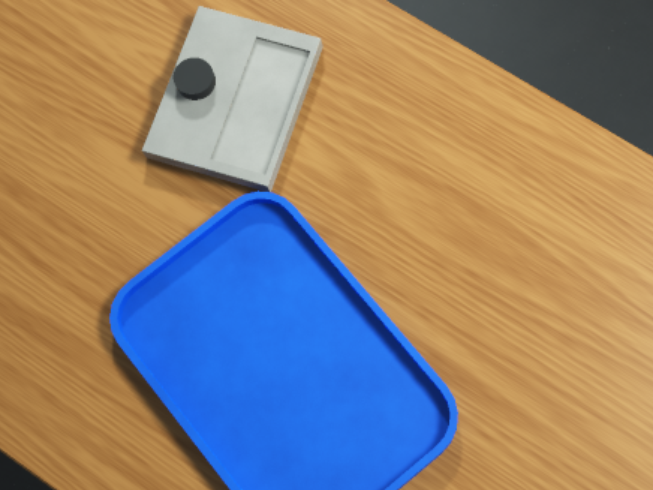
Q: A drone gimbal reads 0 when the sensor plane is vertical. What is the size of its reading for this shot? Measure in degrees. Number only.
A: 72
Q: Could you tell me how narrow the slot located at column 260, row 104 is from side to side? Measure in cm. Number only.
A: 5.3
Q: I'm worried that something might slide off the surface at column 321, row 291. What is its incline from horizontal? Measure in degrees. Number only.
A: 0
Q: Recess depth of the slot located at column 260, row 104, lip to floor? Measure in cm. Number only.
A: 0.4
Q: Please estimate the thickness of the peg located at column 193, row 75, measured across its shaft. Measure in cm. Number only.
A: 3.7
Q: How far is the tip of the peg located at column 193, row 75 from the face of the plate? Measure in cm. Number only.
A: 1.3
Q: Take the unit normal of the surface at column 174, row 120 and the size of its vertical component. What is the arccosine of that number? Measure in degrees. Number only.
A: 0
